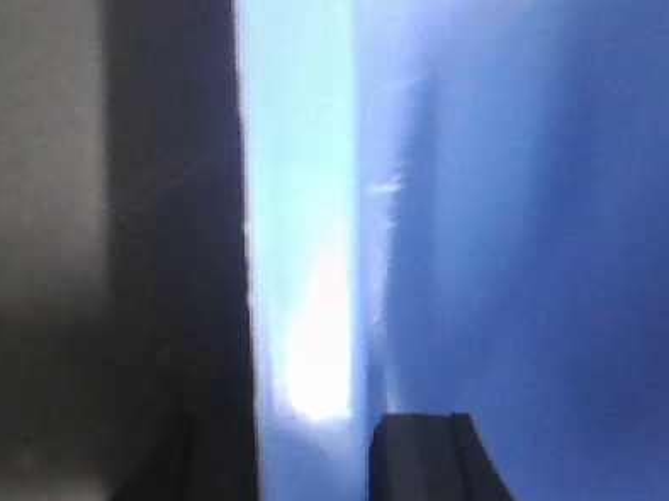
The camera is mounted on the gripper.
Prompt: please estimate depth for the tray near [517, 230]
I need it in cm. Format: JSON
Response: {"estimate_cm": 14.4}

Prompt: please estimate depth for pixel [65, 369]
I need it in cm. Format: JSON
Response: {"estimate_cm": 13.8}

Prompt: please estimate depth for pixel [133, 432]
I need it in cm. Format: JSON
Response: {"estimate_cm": 14.3}

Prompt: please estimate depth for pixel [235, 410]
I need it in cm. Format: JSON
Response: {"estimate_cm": 14.6}

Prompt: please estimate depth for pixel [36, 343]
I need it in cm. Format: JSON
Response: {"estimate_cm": 13.8}

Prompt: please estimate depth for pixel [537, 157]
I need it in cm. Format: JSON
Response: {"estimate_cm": 14.3}

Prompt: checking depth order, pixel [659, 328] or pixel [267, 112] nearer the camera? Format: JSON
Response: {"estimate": "pixel [267, 112]"}

